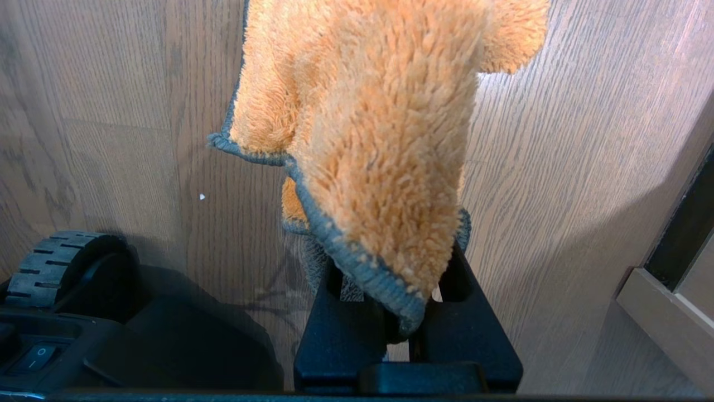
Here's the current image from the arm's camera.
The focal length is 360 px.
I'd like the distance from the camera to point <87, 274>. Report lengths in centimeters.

The camera is 41.3 cm from point <87, 274>.

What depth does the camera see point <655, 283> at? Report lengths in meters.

Maybe 0.440 m.

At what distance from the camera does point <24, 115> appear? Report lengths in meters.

Roughly 0.416 m from the viewpoint.

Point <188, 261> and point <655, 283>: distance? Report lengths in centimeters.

60.9 cm or so.

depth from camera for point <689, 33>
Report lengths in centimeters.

Maybe 34.1 cm.

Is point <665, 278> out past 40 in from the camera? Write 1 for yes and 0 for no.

0

